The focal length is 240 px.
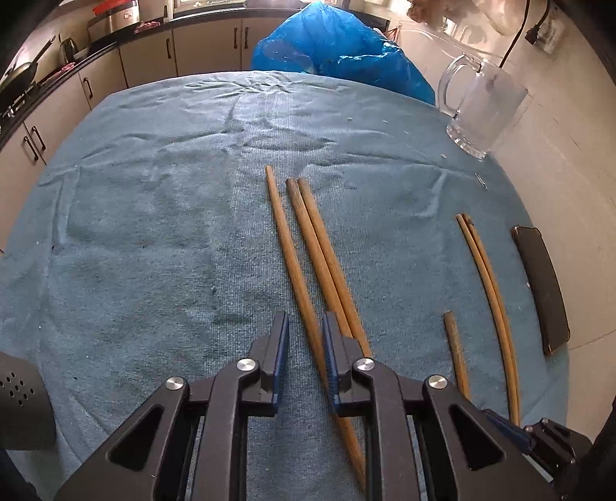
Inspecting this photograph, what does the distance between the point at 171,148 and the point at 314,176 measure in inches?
5.43

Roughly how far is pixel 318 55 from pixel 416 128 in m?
0.399

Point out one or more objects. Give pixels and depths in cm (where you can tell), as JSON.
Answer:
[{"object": "glass mug", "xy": [481, 108]}, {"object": "blue plastic bag", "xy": [339, 50]}, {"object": "blue towel", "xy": [154, 231], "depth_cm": 13.9}]

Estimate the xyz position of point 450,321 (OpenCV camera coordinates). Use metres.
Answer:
(0.102, 0.045, 0.141)

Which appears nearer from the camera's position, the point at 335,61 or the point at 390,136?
the point at 390,136

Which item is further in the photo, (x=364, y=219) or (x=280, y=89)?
(x=280, y=89)

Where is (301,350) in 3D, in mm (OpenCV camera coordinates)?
(-3, 50, 122)

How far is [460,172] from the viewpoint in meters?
0.230

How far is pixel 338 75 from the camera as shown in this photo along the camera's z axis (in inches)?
13.30

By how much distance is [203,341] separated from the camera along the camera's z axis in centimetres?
11.5

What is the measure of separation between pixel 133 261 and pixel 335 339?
0.135m

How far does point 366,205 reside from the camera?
0.176m

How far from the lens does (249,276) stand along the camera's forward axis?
0.137m

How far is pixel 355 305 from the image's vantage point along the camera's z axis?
13.9 centimetres

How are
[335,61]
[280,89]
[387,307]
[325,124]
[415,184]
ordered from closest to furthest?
[387,307] → [415,184] → [325,124] → [280,89] → [335,61]

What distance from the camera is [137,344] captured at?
10.6cm

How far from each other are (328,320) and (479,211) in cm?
21.7

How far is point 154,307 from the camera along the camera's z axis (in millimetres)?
118
